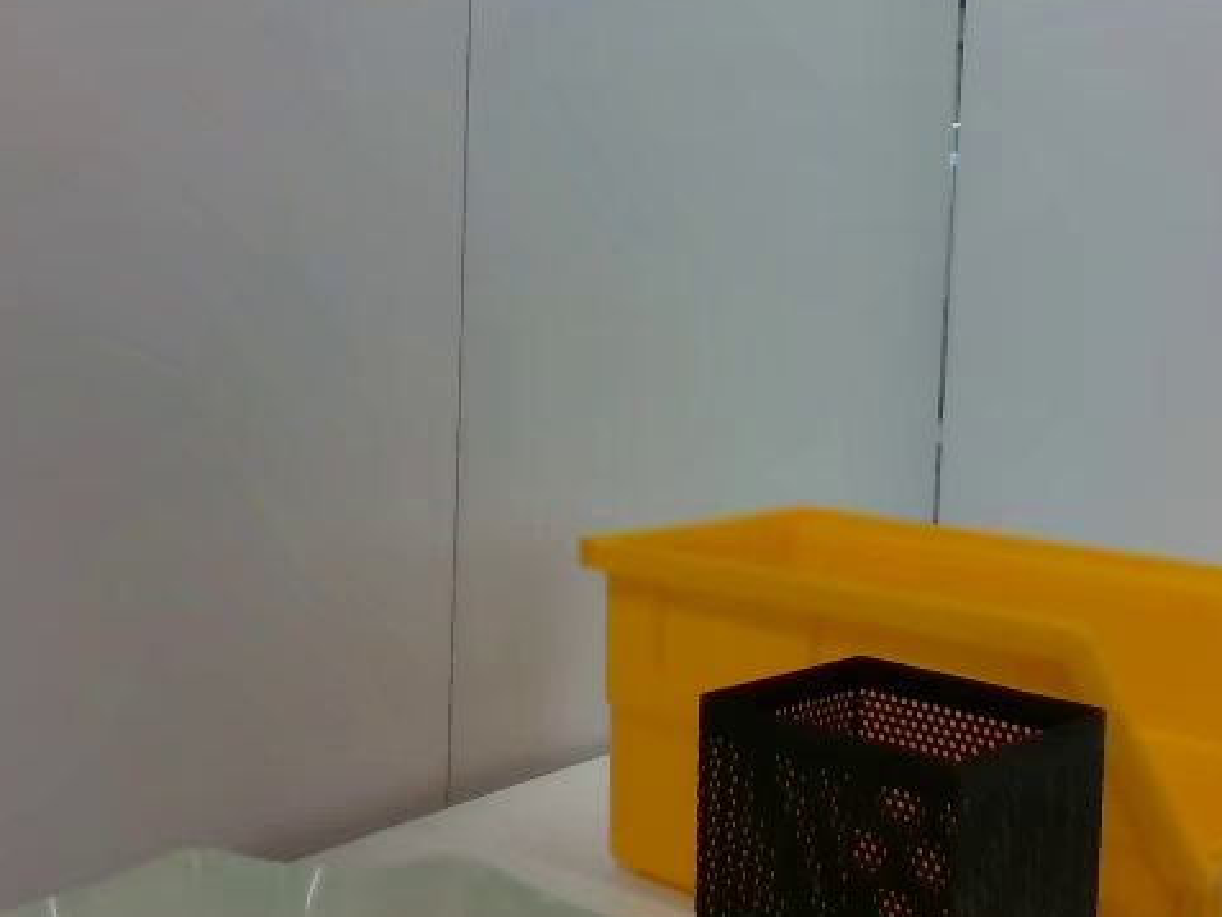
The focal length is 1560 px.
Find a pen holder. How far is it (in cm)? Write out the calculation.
Pixel: (895, 813)
Opposite edges: (698, 824), (1100, 824)
Apparent size = 1100 - 698 = 402 px
True size ~ 9.7 cm
Distance = focal length * true size / apparent size = 1560 * 9.7 / 402 = 37.6 cm
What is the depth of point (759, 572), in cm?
50.4
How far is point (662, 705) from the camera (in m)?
0.54
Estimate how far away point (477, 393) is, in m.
0.65
